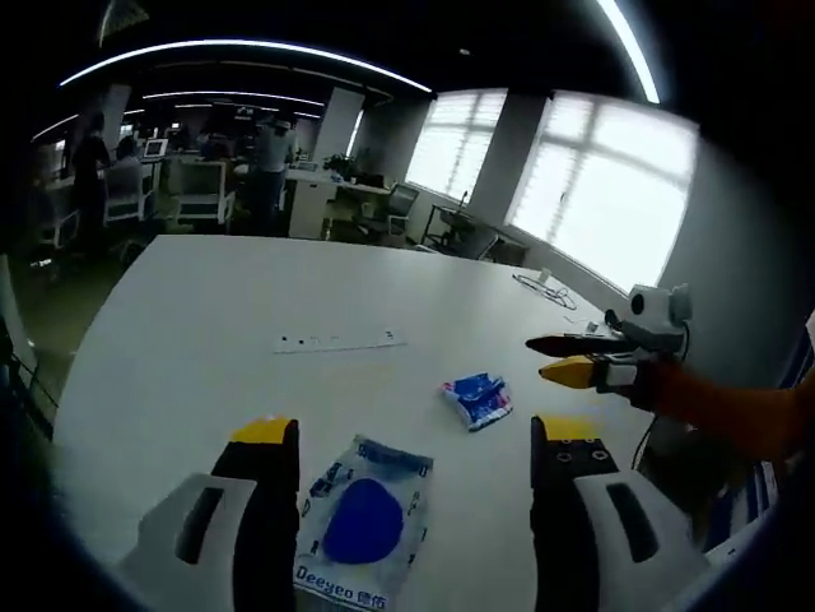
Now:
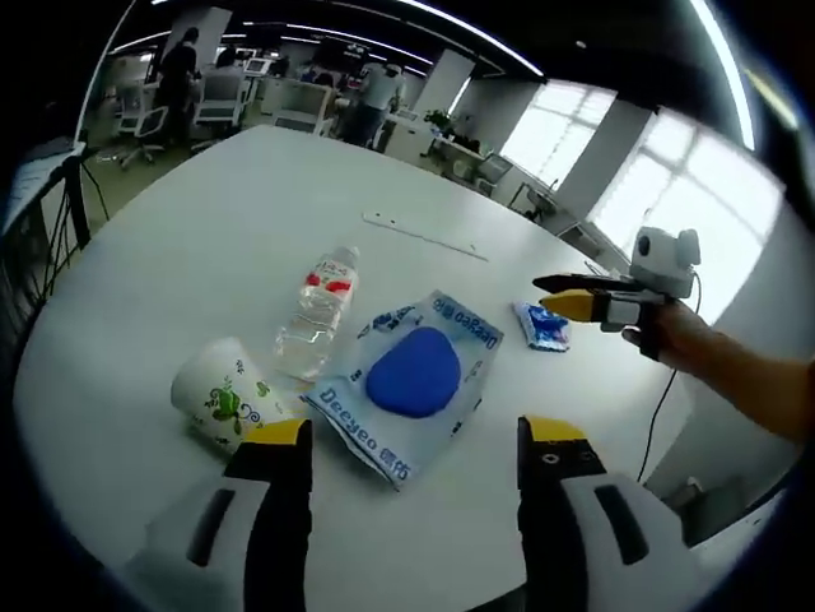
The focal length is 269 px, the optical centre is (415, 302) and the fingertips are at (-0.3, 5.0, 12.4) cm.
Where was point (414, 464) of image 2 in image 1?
[387, 594]
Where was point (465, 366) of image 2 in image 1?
[404, 502]
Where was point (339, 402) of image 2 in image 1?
[311, 573]
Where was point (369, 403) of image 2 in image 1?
[335, 563]
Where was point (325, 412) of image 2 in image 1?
[303, 586]
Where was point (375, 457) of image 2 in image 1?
[354, 602]
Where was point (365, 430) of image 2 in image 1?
[339, 585]
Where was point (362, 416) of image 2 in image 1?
[333, 575]
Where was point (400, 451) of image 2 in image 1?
[373, 589]
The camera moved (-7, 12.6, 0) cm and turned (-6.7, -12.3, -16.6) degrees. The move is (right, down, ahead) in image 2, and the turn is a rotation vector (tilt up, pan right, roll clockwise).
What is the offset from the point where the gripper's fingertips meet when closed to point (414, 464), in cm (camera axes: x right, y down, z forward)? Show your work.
In image 1: (387, 594)
Lens distortion: too large to triangulate
Estimated depth ~ 18.3 cm
Right of the camera ~ -0.1 cm
Down from the camera ~ 12.6 cm
From the fingertips = (right, down, depth) - fingertips = (-0.1, 12.6, 18.3) - (-0.3, 5.0, 12.4) = (0.2, 7.6, 5.9) cm
Between the fingers? no
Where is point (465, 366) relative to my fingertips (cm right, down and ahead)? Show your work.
In image 1: (404, 502)
Lens distortion: too large to triangulate
Estimated depth ~ 27.5 cm
Right of the camera ~ 5.3 cm
Down from the camera ~ 6.7 cm
From the fingertips = (right, down, depth) - fingertips = (5.3, 6.7, 27.5) - (-0.3, 5.0, 12.4) = (5.6, 1.7, 15.1) cm
Between the fingers? no
